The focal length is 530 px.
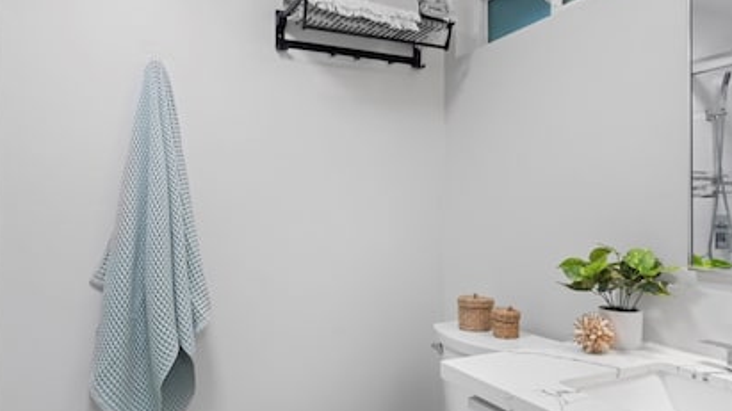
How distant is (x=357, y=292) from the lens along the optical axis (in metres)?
2.06

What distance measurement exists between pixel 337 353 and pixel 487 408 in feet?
3.30

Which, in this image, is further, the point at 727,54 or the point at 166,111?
the point at 166,111

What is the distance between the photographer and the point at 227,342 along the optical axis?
183 cm

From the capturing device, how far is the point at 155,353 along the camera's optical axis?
1555mm

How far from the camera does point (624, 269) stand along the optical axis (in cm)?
133

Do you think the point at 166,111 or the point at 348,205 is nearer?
the point at 166,111

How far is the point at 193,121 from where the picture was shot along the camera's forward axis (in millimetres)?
1791

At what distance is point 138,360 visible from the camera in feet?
5.22

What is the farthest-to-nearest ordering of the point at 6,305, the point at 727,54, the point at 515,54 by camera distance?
the point at 515,54 → the point at 6,305 → the point at 727,54

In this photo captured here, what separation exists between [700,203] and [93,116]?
1.71 m

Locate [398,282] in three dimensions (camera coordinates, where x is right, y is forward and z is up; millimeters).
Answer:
(131, 2148, -311)

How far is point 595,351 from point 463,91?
1.19 m

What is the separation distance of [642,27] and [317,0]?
99 centimetres

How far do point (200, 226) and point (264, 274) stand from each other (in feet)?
0.92

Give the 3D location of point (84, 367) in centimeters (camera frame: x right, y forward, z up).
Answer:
(-85, 162, -49)

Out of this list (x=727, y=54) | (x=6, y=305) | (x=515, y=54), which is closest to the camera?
(x=727, y=54)

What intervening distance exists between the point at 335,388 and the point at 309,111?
1.05 meters

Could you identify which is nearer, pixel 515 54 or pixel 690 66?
pixel 690 66

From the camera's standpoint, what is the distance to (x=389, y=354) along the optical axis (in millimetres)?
2113

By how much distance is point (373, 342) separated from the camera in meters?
2.08

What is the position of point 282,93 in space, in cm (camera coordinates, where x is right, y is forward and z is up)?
(-30, 194, 40)

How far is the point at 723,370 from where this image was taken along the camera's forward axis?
113cm
